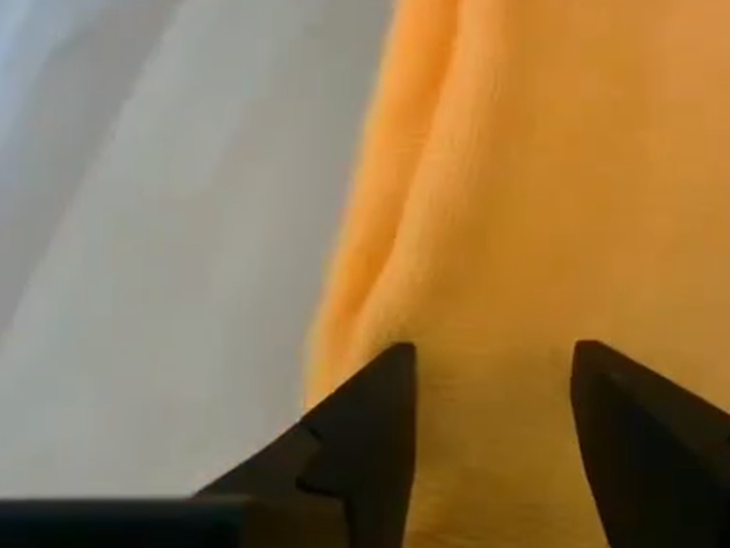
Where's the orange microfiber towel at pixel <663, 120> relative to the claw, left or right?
The side of the gripper that the orange microfiber towel at pixel <663, 120> is on is the right.
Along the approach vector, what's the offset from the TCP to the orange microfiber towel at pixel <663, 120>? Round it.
For the fingertips to be even with the orange microfiber towel at pixel <663, 120>, the arm must advance 0.04 meters.
